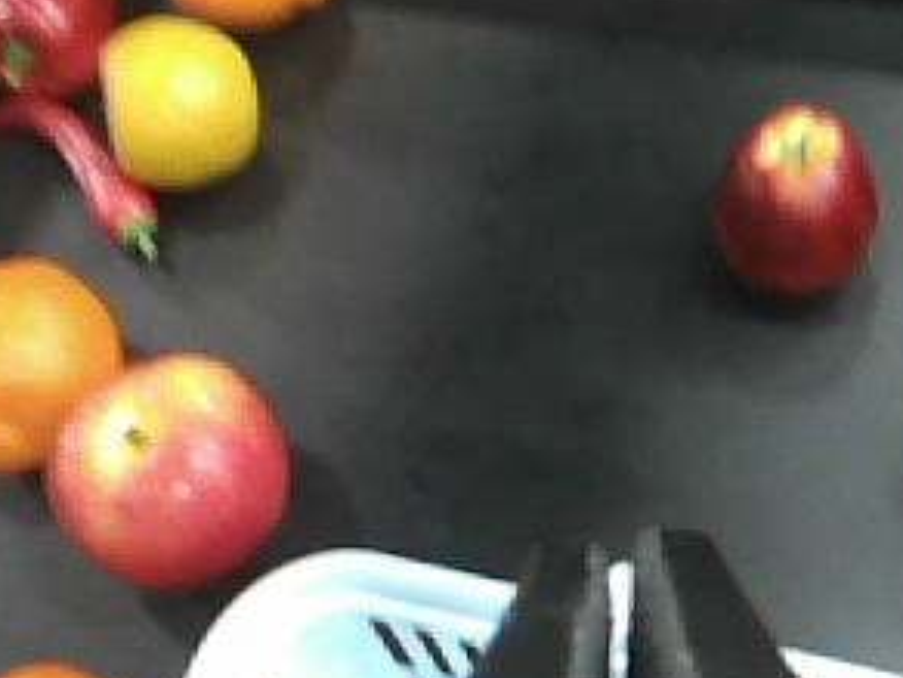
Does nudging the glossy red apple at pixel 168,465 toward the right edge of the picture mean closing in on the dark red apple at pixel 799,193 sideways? yes
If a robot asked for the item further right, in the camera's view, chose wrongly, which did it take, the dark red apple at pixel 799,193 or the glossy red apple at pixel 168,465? the glossy red apple
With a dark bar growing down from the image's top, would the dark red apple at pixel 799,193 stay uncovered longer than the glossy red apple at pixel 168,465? no
